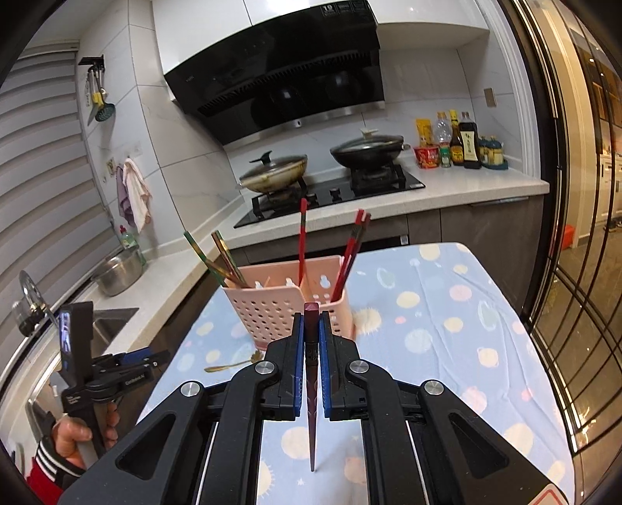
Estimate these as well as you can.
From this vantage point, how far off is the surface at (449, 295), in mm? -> Its depth is about 400mm.
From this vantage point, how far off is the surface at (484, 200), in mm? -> Its depth is about 643mm.
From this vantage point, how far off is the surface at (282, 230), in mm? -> Its depth is about 807mm.
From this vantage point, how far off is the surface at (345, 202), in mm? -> Its depth is about 834mm.
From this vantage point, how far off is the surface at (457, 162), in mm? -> Its depth is about 933mm.
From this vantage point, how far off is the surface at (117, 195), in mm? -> Its depth is about 815mm.
